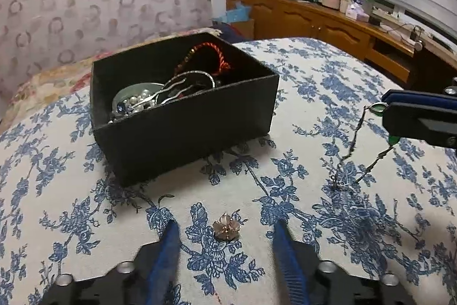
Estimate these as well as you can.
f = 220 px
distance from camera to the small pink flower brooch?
127 mm
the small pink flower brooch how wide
15 mm
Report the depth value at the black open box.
137 mm
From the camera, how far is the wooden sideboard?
1051 mm
